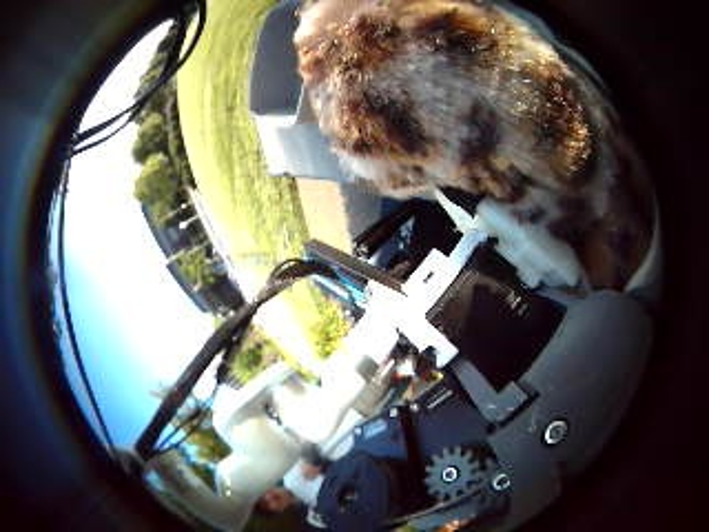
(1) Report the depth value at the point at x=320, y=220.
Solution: 1.59 metres.
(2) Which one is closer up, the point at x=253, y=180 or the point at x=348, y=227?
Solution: The point at x=348, y=227.
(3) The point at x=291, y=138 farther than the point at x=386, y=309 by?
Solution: 0.12 metres.
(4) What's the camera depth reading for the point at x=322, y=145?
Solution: 0.45 metres.
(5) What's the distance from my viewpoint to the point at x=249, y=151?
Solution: 1.67 metres.
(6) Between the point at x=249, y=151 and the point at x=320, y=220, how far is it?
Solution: 1.41 metres.
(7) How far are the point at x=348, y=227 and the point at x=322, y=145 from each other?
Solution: 0.95 metres.
